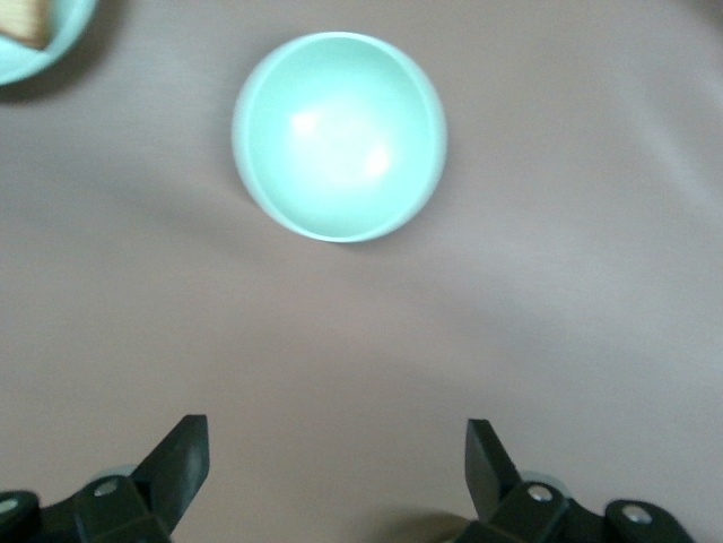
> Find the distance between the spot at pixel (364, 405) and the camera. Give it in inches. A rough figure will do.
15 inches
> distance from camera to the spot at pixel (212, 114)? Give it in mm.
334 millimeters
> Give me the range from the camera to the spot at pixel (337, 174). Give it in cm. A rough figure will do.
34 centimeters
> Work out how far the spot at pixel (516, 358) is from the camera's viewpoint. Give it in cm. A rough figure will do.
40 centimeters
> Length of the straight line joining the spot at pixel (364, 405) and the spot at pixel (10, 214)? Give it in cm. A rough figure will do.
32 centimeters
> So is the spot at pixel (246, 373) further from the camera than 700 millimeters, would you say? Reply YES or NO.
NO
